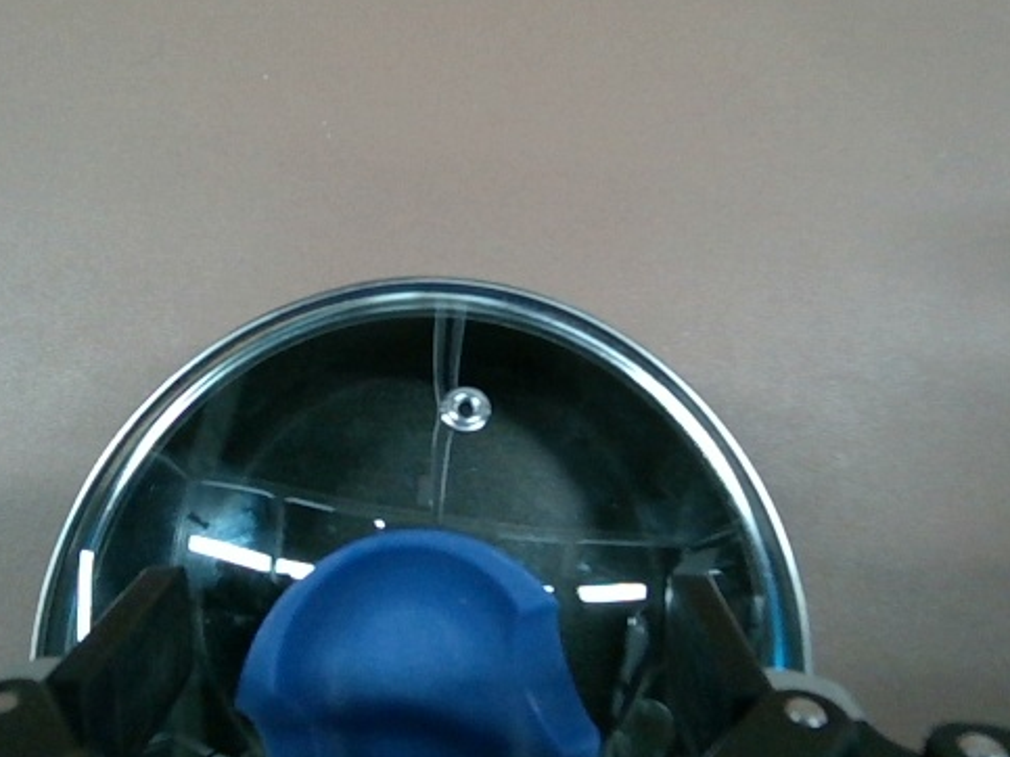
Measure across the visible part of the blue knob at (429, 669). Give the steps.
Physical size ≈ 5.4 cm
Edges: (243, 669), (567, 669)
Size in the image = 567 - 243 = 324 px
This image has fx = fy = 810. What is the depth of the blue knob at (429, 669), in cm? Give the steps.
Distance from the camera = focal length * physical size / size in the image = 810 * 5.4 / 324 = 13.5 cm
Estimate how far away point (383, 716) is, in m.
0.13
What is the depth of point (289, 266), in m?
0.28
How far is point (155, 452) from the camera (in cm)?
19.1
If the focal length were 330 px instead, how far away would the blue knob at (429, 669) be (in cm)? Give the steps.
Distance from the camera = focal length * physical size / size in the image = 330 * 5.4 / 324 = 5.5 cm
